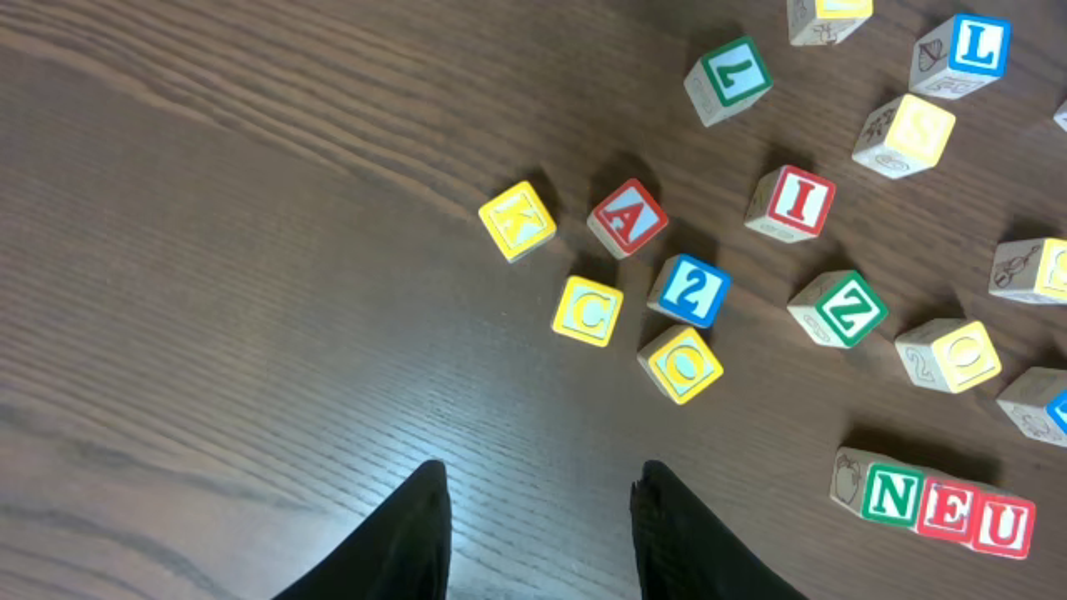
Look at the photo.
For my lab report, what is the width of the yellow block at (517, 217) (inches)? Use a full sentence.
The real width of the yellow block at (517, 217) is roughly 1.2 inches.

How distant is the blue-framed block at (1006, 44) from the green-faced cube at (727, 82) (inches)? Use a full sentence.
Taking depth into account, the green-faced cube at (727, 82) and the blue-framed block at (1006, 44) are 5.9 inches apart.

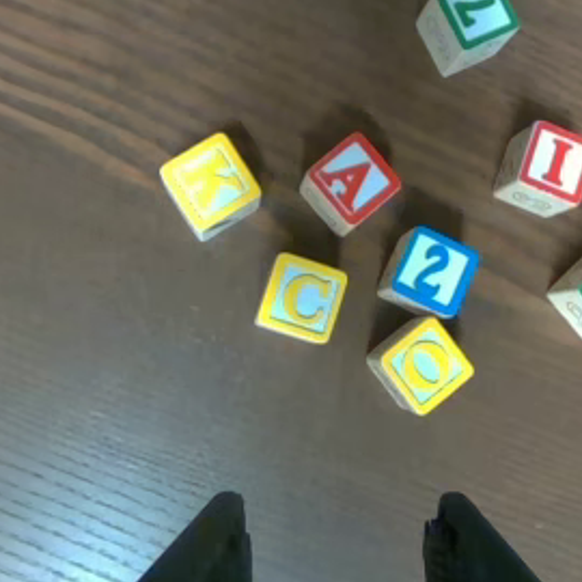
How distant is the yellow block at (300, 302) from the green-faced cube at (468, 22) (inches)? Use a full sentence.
Taking depth into account, the green-faced cube at (468, 22) and the yellow block at (300, 302) are 5.5 inches apart.

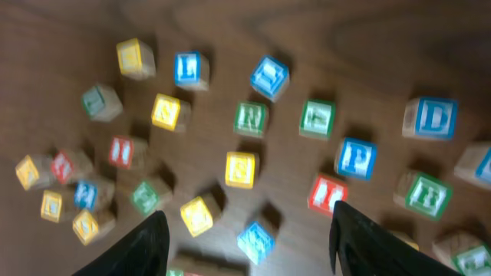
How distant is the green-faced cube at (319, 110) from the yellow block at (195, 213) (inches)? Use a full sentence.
Taking depth into account, the yellow block at (195, 213) and the green-faced cube at (319, 110) are 6.6 inches apart.

